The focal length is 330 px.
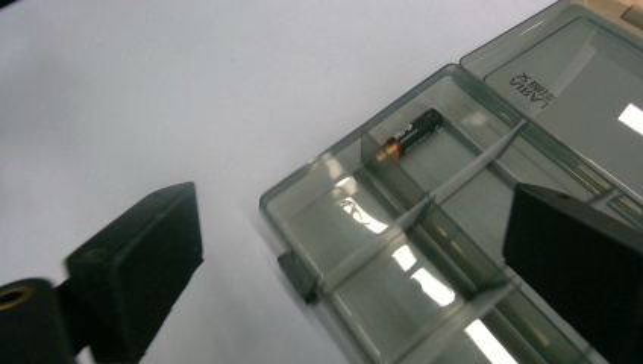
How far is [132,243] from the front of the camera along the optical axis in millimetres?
62

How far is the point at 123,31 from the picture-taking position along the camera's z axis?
0.276 metres

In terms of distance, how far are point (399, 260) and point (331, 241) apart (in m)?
0.039

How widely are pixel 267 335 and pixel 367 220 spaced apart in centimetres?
8.2

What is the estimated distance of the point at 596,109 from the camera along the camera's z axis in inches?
7.87

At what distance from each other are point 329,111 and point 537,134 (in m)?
0.121

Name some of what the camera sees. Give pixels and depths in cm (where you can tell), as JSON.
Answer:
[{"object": "small latch", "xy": [294, 275], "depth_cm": 15.4}, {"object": "clear compartment box", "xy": [423, 228]}, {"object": "opened lid", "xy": [577, 84], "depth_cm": 20.7}]

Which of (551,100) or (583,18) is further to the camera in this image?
(583,18)

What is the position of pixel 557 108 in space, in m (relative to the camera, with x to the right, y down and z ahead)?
(0.145, -0.045, 0.200)

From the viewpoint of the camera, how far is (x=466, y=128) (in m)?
0.204

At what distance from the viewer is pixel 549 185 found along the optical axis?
0.187 m

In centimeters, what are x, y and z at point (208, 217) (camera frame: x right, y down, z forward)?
(-6.9, 2.2, 20.2)

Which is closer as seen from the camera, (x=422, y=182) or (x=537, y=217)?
(x=537, y=217)

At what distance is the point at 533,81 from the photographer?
0.198 meters

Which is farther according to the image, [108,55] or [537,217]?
[108,55]

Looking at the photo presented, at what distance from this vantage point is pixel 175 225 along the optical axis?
7.7cm

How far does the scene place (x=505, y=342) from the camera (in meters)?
0.158

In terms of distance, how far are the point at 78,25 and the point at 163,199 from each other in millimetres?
303
